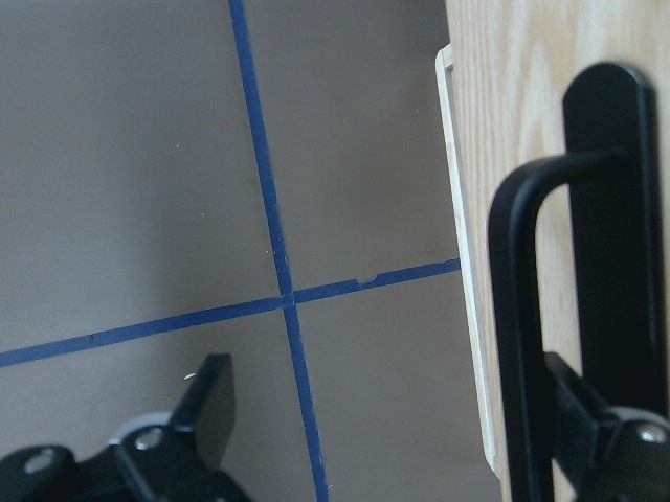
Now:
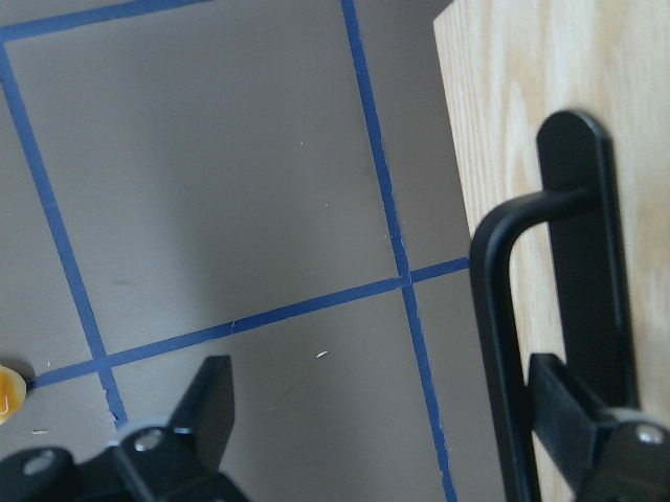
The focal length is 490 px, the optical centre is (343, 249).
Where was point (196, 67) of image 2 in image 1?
[61, 54]
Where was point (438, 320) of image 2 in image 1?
[322, 345]
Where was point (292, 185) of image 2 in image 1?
[165, 190]
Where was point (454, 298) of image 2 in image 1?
[341, 322]
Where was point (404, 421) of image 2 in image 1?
[281, 453]
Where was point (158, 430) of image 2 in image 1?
on the gripper
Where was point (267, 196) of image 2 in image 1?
[136, 199]
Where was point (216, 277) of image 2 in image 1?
[72, 285]
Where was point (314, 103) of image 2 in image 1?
[194, 103]
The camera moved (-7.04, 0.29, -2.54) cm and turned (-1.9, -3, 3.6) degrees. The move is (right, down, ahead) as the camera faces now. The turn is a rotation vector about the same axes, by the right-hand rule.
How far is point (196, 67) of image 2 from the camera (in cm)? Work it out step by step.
In image 1: (61, 54)
Lens distortion: small
With the camera's turn undone = (61, 54) rotated by (1.9, 3, -3.6) degrees = (79, 58)
Shift in x = 79 - 196 = -117 px
Pixels from centre = 79 - 343 = -264 px
Depth = (focal length × move right - pixels from centre × move ahead) / shift = (490 × (-7.04) - (-264) × (-2.54)) / (-117) = (-3449.6 - 670.56) / (-117) = -4120.16 / (-117) = 35.2 cm
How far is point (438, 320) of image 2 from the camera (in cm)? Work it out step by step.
In image 1: (322, 345)
Lens distortion: small
With the camera's turn undone = (322, 345) rotated by (1.9, 3, -3.6) degrees = (353, 329)
Shift in x = 353 - 438 = -85 px
Pixels from centre = 353 - 343 = 10 px
Depth = (focal length × move right - pixels from centre × move ahead) / shift = (490 × (-7.04) - 10 × (-2.54)) / (-85) = (-3449.6 - (-25.4)) / (-85) = -3424.2 / (-85) = 40.3 cm
